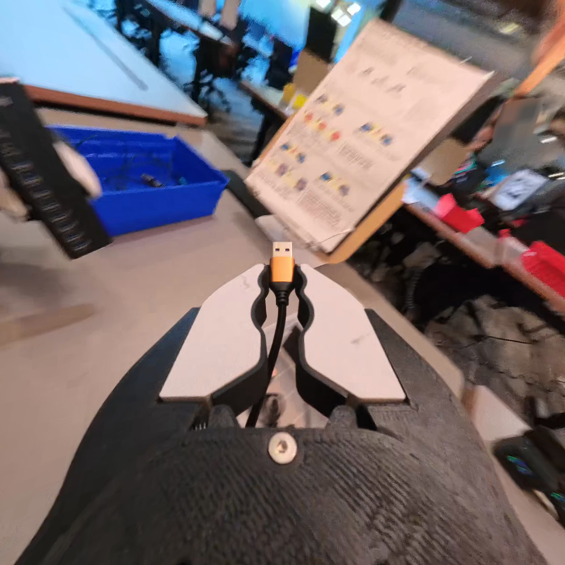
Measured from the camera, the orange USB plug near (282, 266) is 0.134 metres away.
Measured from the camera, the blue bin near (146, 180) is 0.595 metres away.
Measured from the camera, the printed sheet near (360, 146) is 0.509 metres away.
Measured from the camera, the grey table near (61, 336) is 0.319 metres away.
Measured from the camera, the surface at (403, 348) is 0.078 metres away.
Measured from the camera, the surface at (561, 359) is 2.640 metres away.
